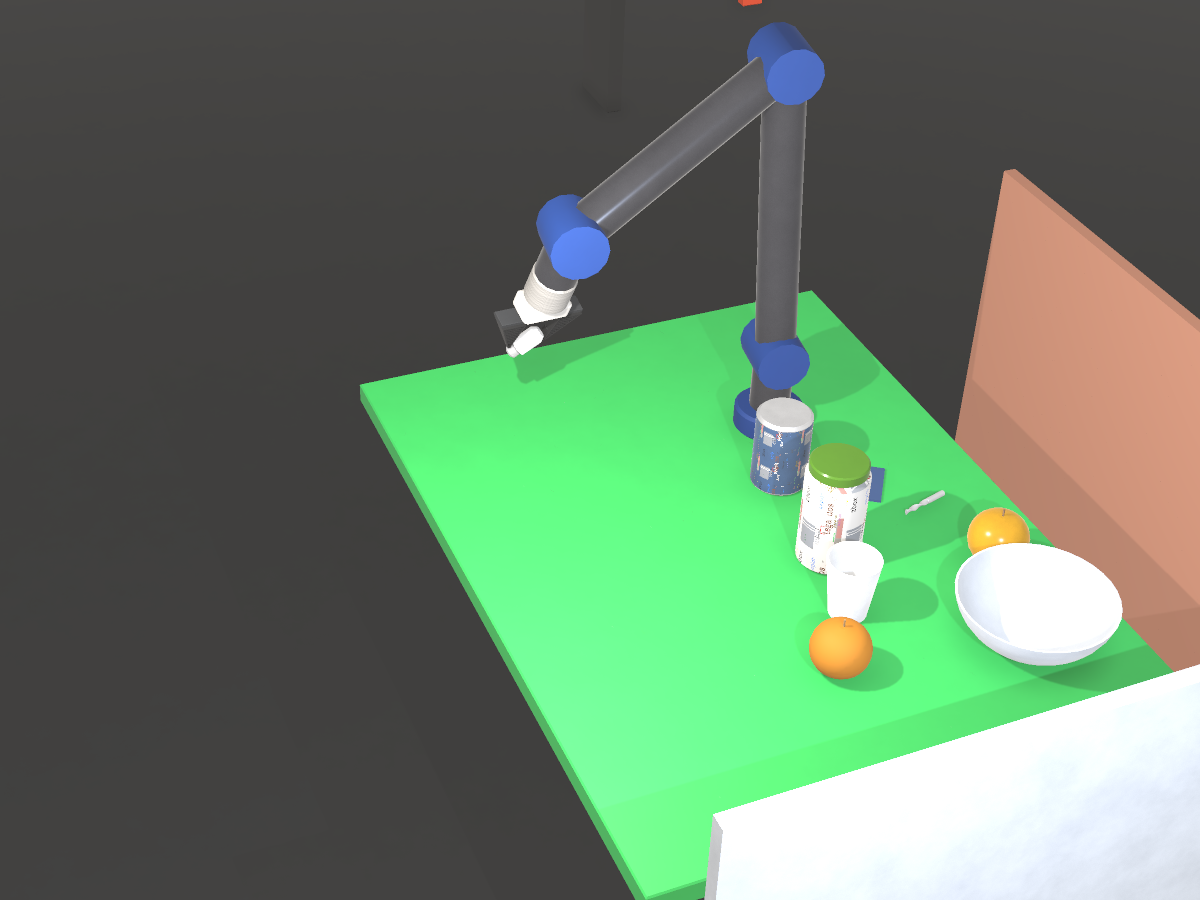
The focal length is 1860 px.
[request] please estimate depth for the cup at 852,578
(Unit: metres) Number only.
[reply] 2.18
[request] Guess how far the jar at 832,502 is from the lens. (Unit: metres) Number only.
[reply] 2.23
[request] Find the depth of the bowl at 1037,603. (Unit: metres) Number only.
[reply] 2.26
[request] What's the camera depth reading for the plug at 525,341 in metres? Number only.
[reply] 2.36
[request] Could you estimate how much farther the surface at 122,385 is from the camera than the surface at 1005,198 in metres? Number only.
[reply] 0.98
